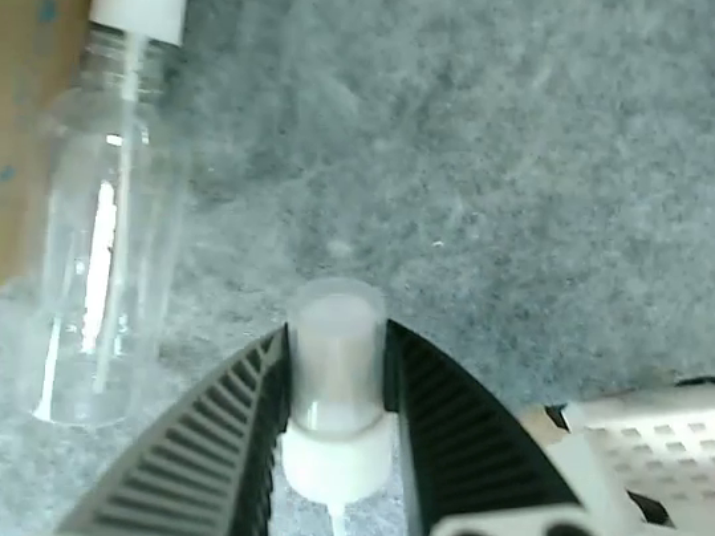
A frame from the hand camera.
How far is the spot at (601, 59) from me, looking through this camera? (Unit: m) 0.167 m
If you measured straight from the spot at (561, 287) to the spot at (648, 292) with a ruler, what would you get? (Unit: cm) 2.8 cm
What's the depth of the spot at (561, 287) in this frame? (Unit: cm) 19.5 cm
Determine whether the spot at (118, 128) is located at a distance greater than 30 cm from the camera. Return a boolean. False
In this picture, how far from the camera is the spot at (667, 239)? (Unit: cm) 18.7 cm
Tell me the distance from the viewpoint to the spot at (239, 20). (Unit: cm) 16.9 cm
